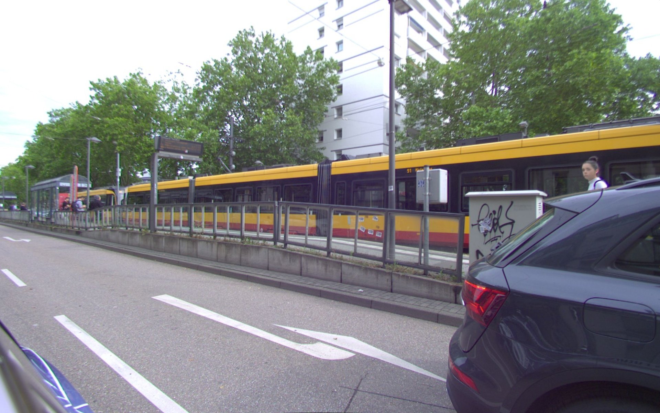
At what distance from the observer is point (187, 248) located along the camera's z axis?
951cm

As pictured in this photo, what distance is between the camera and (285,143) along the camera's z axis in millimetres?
34269

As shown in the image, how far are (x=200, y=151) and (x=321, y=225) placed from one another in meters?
5.48

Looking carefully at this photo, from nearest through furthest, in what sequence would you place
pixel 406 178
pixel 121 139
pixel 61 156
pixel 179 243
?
1. pixel 179 243
2. pixel 406 178
3. pixel 121 139
4. pixel 61 156

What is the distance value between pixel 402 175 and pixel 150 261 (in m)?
8.32

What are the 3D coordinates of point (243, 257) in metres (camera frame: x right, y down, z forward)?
(-1.85, 1.16, 7.78)

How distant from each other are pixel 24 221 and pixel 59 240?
15.1m

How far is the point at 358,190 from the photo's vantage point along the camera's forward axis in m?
12.8

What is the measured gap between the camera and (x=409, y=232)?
37.9 ft

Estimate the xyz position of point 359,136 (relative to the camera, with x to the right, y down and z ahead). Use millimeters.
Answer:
(4144, -8032, 41485)

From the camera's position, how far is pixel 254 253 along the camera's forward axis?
756cm

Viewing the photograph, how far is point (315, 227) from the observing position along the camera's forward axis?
14.4m

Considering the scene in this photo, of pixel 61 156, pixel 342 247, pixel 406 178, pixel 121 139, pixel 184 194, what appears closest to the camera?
pixel 342 247

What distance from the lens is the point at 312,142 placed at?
38605 mm

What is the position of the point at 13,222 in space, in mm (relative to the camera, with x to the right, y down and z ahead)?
(-27876, 1497, 30672)

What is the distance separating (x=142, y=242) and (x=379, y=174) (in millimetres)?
8539

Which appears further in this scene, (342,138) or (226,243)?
(342,138)

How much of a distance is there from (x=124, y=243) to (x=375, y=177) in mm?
9521

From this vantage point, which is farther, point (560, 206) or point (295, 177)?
point (295, 177)

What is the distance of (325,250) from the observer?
6.36 m

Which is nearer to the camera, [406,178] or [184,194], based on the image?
[406,178]

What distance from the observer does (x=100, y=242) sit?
547 inches

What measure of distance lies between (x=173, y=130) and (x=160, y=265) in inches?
1395
